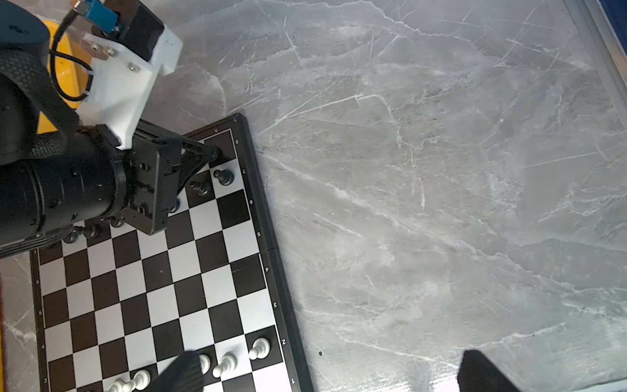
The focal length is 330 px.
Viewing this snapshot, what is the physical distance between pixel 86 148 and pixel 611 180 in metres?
0.419

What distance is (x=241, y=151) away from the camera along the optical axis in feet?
1.143

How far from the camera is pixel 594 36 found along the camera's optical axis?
11.92 inches

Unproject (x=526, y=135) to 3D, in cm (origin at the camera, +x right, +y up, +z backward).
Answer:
(20.3, 5.4, -29.9)

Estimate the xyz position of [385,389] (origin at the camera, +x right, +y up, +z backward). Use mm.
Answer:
(66, -163, -301)

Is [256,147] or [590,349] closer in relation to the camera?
[590,349]

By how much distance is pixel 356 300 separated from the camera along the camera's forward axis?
1.039ft

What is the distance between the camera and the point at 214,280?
336mm

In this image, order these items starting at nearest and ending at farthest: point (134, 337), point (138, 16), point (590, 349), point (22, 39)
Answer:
1. point (22, 39)
2. point (138, 16)
3. point (590, 349)
4. point (134, 337)

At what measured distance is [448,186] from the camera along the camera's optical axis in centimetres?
31.0

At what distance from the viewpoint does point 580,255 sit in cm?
27.6

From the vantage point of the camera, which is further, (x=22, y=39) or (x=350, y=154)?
(x=350, y=154)

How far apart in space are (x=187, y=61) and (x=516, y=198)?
390 millimetres

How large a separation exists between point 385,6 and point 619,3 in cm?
24.7

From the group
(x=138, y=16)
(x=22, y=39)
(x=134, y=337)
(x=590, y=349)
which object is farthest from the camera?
(x=134, y=337)

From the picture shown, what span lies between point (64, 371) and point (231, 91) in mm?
328

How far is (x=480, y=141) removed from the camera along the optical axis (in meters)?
0.308

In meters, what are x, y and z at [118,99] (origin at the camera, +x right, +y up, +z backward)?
(-0.137, 0.065, -0.236)

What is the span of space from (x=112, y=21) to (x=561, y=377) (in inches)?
16.77

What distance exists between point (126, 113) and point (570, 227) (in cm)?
37.1

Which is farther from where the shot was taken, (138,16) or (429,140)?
(429,140)

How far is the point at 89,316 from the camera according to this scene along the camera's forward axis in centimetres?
36.4

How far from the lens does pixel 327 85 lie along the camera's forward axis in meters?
0.354
